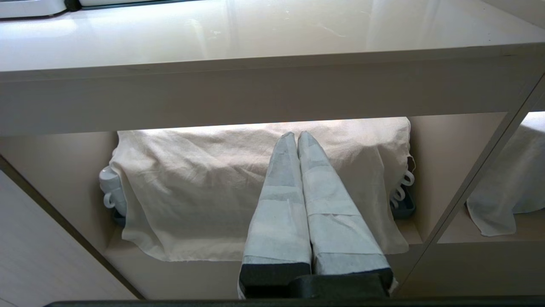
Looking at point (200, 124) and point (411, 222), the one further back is point (411, 222).
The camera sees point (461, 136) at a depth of 20.6 inches.
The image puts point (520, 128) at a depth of 24.4 inches.
